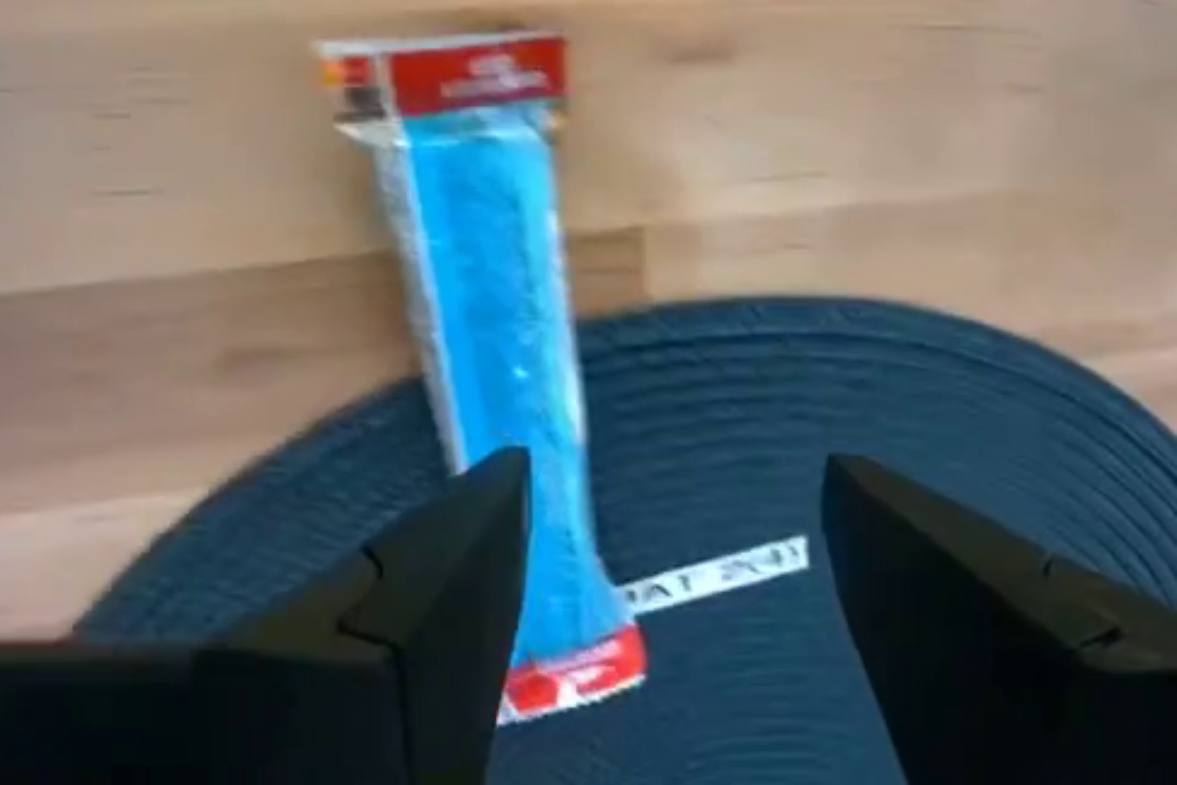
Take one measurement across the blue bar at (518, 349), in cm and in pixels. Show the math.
True size ≈ 13.5 cm
Edge pixels: (438, 37), (608, 694)
Size in the image = √((608 − 438)² + (694 − 37)²) = 679 px
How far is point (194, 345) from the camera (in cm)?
15.2
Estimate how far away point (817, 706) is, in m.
0.21
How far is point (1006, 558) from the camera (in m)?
0.07
